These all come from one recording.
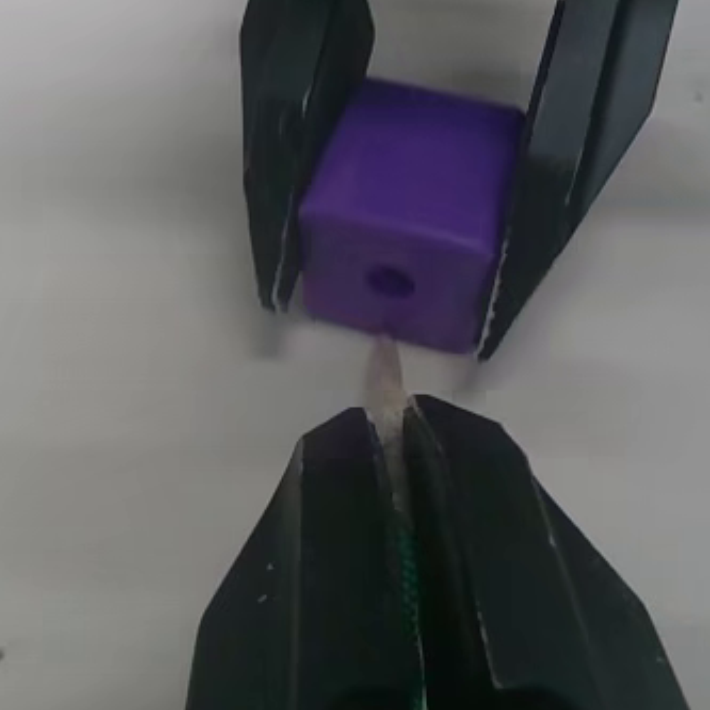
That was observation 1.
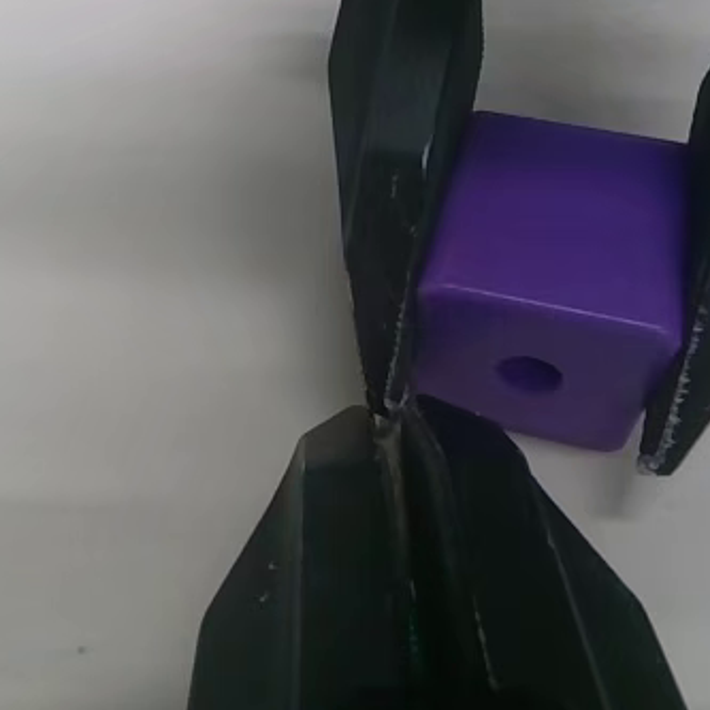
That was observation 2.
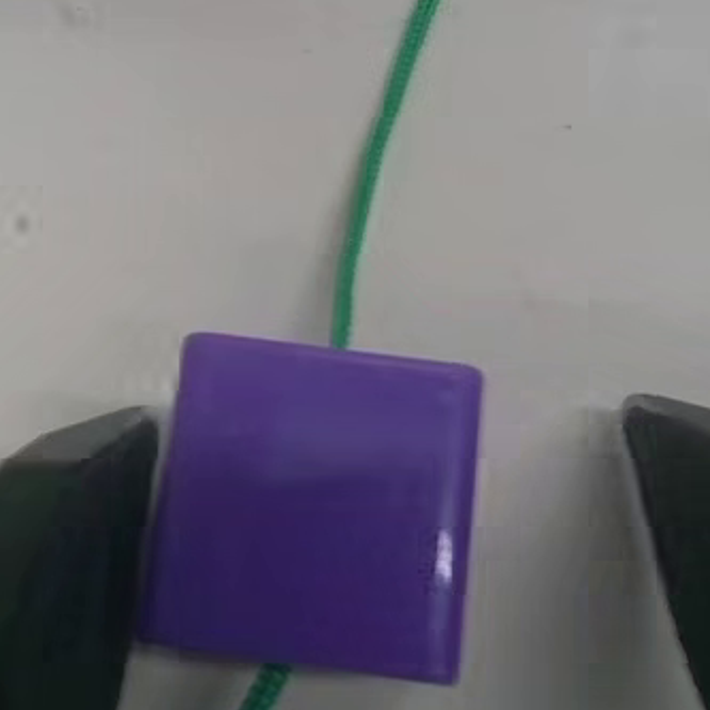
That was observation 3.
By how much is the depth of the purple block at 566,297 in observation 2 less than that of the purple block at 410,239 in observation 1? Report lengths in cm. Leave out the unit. 4
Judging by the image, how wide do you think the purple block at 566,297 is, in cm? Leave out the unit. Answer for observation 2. 3
